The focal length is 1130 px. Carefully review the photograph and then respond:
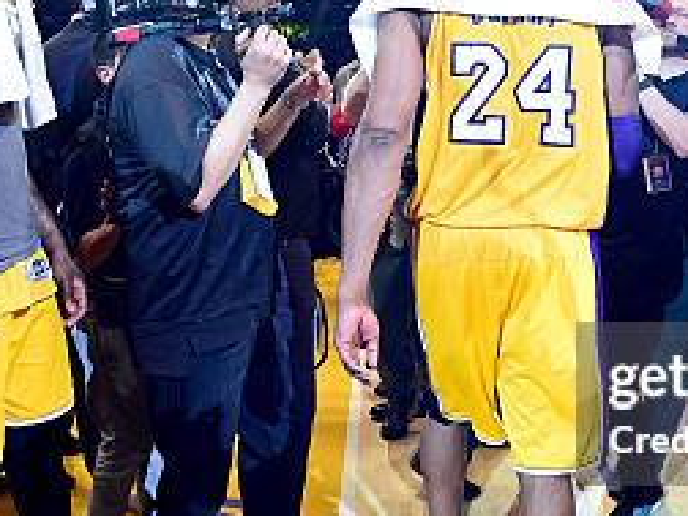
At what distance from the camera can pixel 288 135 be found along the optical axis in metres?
4.05

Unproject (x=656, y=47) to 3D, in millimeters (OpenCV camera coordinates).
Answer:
(972, -654, 3430)

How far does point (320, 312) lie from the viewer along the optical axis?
4265 millimetres

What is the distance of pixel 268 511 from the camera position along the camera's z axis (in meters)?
3.45

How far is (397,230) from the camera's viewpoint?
486 centimetres

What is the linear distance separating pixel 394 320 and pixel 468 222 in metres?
2.09

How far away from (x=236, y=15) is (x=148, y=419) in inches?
49.6

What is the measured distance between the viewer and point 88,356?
13.5 ft

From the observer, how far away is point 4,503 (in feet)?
14.5

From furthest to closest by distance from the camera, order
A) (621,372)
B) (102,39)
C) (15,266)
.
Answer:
1. (621,372)
2. (102,39)
3. (15,266)

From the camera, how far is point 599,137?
313 cm

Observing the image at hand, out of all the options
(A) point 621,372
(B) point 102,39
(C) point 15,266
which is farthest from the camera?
(A) point 621,372

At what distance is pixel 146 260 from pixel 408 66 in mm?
902

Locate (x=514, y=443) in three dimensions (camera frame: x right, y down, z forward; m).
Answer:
(0.48, 0.51, 3.13)

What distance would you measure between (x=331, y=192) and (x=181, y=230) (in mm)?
3433

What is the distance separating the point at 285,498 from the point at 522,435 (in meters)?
0.78

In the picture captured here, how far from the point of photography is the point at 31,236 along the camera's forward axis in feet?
9.74

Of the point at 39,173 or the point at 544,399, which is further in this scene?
the point at 39,173

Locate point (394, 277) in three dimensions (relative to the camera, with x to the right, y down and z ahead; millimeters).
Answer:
(234, 86, 5151)

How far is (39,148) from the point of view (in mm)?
4210

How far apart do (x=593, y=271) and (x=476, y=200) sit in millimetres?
402

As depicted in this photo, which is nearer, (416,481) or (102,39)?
(102,39)

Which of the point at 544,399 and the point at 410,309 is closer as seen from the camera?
the point at 544,399
